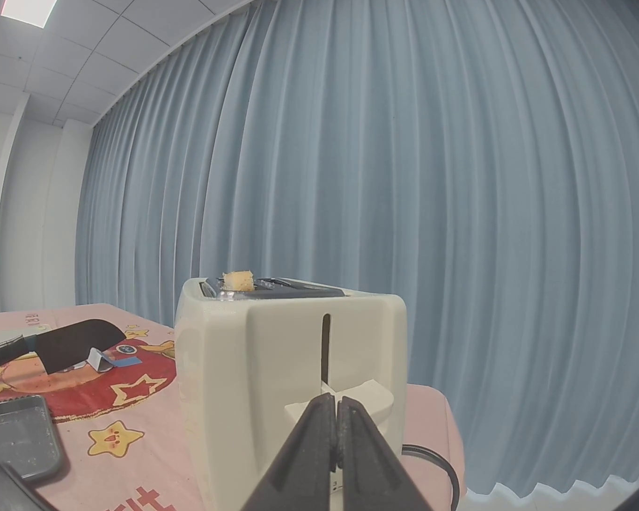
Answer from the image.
**what is distance between the spot at (144, 296) and the spot at (337, 80)
Use centimeters. A rough figure will do.**
about 181 centimetres

**How far off is the spot at (214, 239) from the spot at (291, 405) in centimeters? A rough figure will do.**
about 122 centimetres

**Along the viewing direction, how far away is the spot at (495, 426) in centimeters? A rough figure will do.**
about 64 centimetres

**What's the distance to the spot at (214, 239) from the camera position in centimeters? A rough figure will do.**
about 119 centimetres

**I want to know how far the spot at (495, 426) is from the spot at (554, 234). Use centimeters. A rough figure will do.**
about 74 centimetres

